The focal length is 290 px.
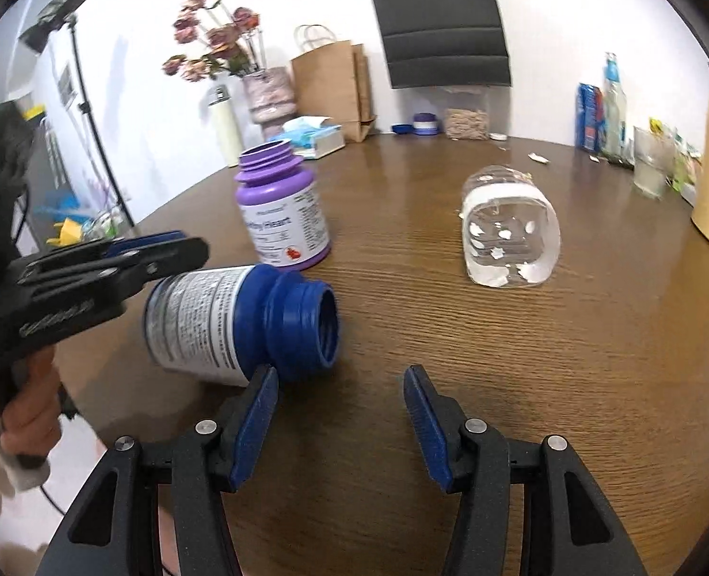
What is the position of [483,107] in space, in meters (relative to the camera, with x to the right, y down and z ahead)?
(0.274, -0.379, 0.485)

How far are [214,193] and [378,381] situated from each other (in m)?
0.513

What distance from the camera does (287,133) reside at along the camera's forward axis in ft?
1.824

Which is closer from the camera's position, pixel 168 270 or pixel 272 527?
pixel 272 527

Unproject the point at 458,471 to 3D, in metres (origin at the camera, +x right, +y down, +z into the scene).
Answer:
(0.030, 0.051, 0.066)

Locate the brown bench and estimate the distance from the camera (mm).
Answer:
(440, 351), 154 mm

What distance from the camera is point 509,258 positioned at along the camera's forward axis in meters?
0.176

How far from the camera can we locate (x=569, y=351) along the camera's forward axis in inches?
5.24

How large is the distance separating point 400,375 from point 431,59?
0.584 metres

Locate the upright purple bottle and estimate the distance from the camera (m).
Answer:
[283,208], 0.199 m

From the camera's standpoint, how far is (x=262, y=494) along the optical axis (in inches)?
4.08

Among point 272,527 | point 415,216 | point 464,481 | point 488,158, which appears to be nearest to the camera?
point 464,481

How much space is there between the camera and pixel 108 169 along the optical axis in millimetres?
680

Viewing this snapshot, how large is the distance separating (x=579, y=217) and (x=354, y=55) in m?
0.592

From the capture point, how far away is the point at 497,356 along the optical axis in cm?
14.4

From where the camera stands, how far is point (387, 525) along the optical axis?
3.46 inches

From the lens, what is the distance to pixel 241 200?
0.656 feet

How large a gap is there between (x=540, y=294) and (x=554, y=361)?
0.056 metres

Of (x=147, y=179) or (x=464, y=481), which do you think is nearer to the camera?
(x=464, y=481)

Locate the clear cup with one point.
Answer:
(509,234)
